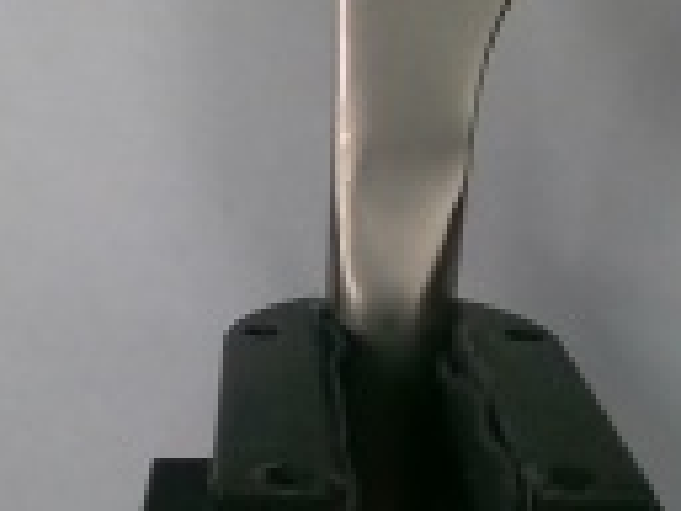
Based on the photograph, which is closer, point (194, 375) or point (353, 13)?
point (353, 13)

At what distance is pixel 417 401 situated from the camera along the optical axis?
0.089m

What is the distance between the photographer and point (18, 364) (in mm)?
135

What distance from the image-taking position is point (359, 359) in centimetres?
8.8

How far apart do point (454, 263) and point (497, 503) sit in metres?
0.020

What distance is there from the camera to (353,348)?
0.289ft

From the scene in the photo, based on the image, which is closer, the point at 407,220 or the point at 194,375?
the point at 407,220

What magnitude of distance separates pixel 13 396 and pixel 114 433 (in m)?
0.013

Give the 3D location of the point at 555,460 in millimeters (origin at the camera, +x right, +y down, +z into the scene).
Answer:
(14, 13, 74)

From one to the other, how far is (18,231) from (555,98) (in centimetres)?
6.5

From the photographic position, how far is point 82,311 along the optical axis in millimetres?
135

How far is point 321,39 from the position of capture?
0.452ft

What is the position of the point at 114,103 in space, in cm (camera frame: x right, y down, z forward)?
(-2.7, -1.8, 13.7)

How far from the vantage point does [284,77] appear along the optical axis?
0.450ft

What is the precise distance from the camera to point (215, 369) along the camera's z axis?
0.134 meters

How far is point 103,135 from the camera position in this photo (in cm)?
13.7

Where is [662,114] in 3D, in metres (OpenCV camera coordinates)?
(0.037, -0.016, 0.137)

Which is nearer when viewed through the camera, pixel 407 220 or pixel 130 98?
pixel 407 220

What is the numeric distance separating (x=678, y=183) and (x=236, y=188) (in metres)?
0.051

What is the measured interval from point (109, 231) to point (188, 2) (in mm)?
29
